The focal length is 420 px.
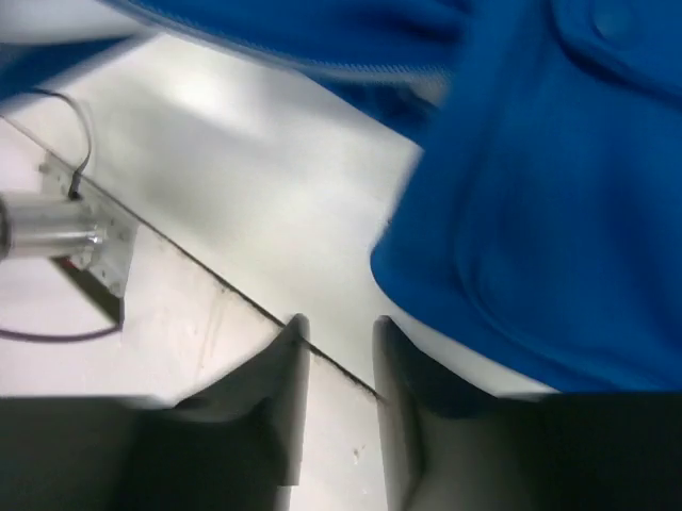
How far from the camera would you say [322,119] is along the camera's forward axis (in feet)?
0.91

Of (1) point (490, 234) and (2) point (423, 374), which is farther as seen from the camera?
(1) point (490, 234)

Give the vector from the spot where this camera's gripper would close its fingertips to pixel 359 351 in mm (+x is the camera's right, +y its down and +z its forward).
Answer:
(11, 39, 130)

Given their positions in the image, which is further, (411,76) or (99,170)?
(99,170)

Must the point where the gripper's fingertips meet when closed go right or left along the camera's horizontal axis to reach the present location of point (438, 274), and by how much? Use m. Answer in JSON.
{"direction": "right", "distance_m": 0.046}

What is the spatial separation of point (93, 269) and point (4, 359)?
346 mm

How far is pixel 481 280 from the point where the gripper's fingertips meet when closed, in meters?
0.08

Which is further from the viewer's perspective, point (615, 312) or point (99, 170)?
point (99, 170)

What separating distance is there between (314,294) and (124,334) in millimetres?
259

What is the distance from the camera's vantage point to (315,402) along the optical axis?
0.991ft

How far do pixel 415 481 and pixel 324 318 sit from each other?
0.759 feet

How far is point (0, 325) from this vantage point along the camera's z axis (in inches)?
24.63

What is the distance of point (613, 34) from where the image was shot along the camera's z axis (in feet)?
0.48

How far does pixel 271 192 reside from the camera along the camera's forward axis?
0.31 metres

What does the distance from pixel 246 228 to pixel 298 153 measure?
0.245 feet

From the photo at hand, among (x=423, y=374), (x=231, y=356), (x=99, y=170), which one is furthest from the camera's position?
(x=99, y=170)

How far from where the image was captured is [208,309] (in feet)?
1.17

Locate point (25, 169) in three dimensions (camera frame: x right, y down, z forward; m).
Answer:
(-0.400, -0.110, 0.516)

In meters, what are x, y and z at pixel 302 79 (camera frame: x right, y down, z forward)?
(-0.030, -0.121, 0.282)

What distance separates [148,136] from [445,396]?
0.39 meters

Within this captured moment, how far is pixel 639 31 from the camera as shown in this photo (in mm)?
146

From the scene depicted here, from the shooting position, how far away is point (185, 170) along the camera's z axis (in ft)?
1.17

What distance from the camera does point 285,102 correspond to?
0.29 m

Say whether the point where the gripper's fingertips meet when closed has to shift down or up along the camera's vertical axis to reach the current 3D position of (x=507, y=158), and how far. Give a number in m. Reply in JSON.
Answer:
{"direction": "up", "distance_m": 0.065}

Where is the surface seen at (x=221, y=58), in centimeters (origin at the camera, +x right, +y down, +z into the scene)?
(-9.7, -15.5, 32.1)

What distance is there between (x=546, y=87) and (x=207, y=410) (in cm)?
16.4

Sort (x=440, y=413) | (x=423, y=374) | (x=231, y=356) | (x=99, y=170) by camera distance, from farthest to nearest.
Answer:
(x=99, y=170) > (x=231, y=356) > (x=423, y=374) > (x=440, y=413)
